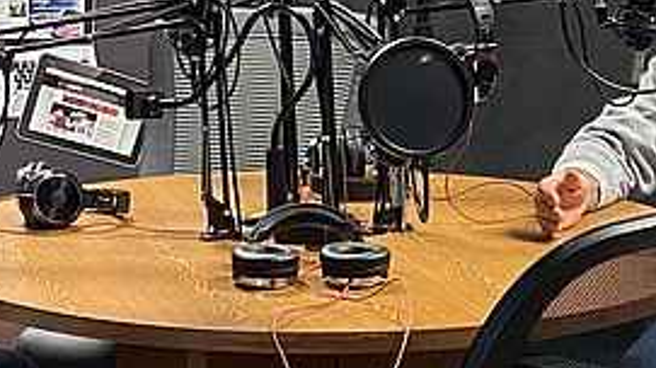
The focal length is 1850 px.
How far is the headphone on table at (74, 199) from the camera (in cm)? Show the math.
Edge pixels: (15, 178), (128, 213)
Real size ≈ 18.8 cm
Apparent size = √((128 - 15)² + (213 - 178)²) = 118 px
Depth = focal length · real size / apparent size = 1850 · 18.8 / 118 = 294.7 cm
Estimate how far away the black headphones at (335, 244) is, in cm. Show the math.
Edge pixels: (231, 255), (390, 255)
Real size ≈ 21.4 cm
Apparent size = 390 - 231 = 159 px
Depth = focal length · real size / apparent size = 1850 · 21.4 / 159 = 249.0 cm
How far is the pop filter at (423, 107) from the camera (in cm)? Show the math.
Edge pixels: (416, 36), (416, 162)
Real size ≈ 16.0 cm
Apparent size = 162 - 36 = 126 px
Depth = focal length · real size / apparent size = 1850 · 16.0 / 126 = 234.9 cm
